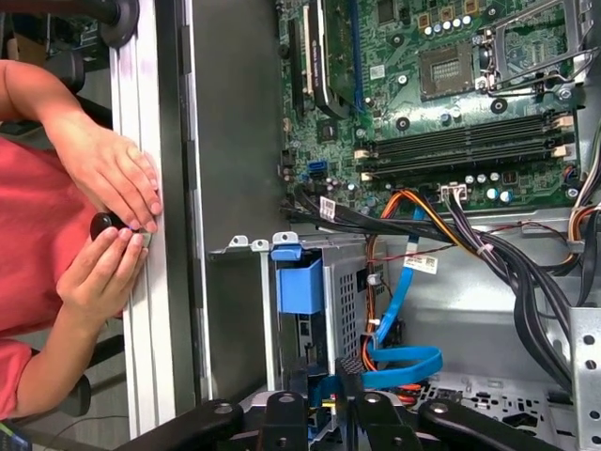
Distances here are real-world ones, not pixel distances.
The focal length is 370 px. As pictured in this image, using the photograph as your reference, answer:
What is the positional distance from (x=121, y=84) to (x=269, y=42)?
0.936 ft

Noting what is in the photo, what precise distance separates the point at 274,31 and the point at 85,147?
29.8 cm

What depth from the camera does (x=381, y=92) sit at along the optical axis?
0.34 metres

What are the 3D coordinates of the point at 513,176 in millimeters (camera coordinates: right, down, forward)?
(165, -42, 284)

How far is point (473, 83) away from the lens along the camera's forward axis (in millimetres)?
300

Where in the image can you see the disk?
[324, 387]

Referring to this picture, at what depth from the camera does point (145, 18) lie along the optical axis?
1.684ft

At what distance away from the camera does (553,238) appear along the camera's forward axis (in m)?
0.28

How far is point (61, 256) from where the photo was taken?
65.0 cm

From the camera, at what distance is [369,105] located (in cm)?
33.9

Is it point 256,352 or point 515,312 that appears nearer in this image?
point 515,312

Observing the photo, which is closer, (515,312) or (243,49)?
(515,312)

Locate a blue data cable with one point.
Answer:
(406, 376)

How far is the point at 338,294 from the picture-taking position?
0.777 ft

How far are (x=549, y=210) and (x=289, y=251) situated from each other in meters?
0.21

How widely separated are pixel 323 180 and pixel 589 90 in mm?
219

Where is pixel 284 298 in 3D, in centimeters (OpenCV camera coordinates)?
(-0.9, 4.0, 22.2)

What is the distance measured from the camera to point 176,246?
0.790 ft

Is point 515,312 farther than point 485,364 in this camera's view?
No
